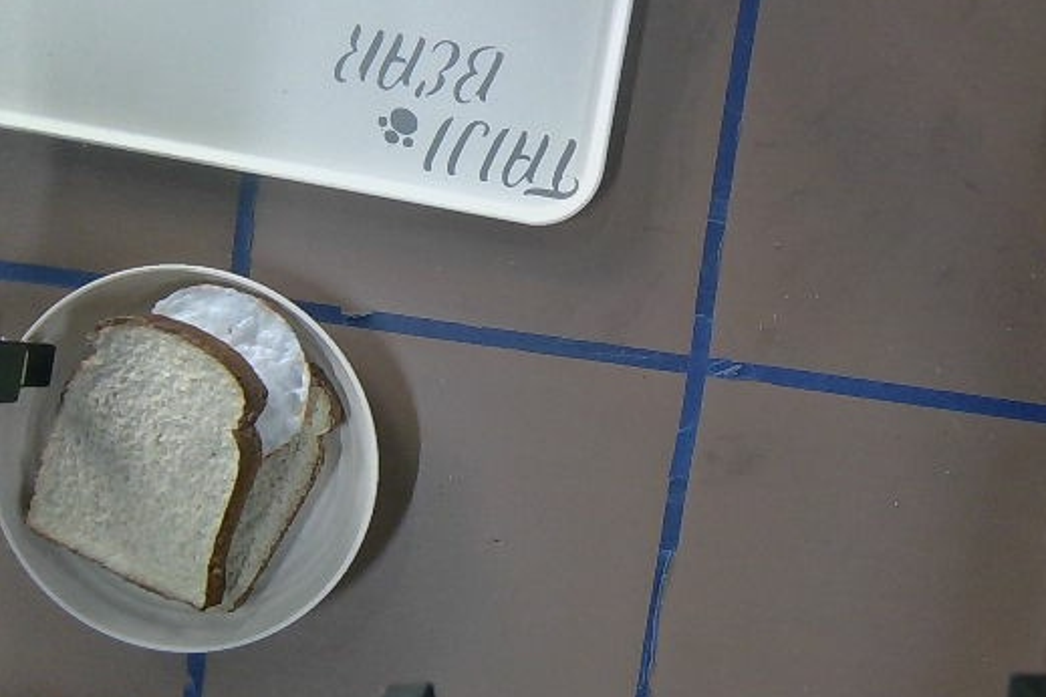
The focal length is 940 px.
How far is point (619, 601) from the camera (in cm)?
50.7
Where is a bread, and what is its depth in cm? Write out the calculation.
Location: (152, 454)
Edge pixels: (58, 418), (251, 487)
Span in the image = sqrt((251 - 58)^2 + (487 - 418)^2) = 205 px
True span ≈ 10.3 cm
Distance from the camera = focal length * true span / span in the image = 940 * 10.3 / 205 = 47.2 cm
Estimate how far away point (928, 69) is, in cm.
48.6
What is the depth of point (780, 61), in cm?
48.5
